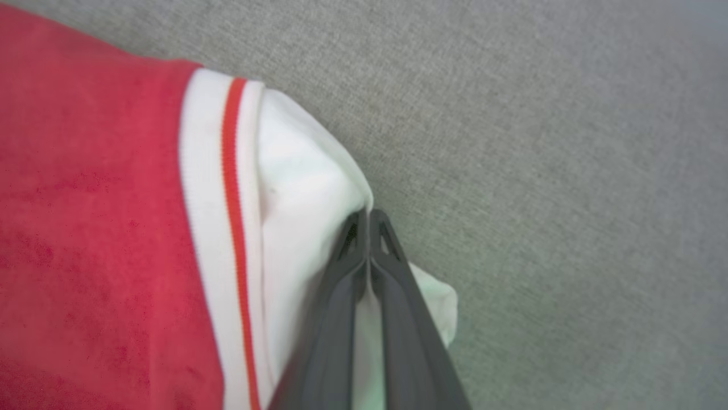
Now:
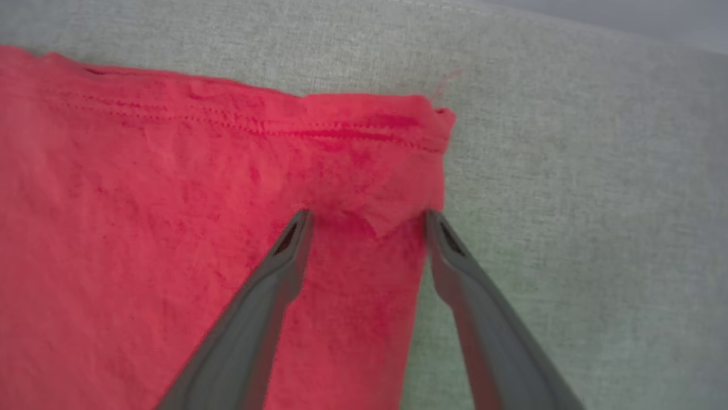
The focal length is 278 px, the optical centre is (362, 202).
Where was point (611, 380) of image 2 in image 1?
[654, 242]
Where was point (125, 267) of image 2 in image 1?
out of view
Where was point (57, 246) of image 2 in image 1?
out of view
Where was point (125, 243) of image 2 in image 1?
out of view
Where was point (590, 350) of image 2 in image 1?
[644, 204]
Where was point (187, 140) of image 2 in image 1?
out of view
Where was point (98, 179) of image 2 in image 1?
out of view
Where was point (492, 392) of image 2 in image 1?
on the gripper
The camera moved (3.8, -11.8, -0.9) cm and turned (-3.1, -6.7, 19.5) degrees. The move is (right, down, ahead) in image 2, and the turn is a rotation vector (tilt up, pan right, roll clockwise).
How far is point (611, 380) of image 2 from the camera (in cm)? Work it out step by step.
In image 1: (654, 242)
Lens distortion: too large to triangulate
Estimated depth ≈ 11.8 cm
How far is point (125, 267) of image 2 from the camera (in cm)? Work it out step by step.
In image 1: out of view, so can't triangulate
Estimated depth ≈ 11.0 cm
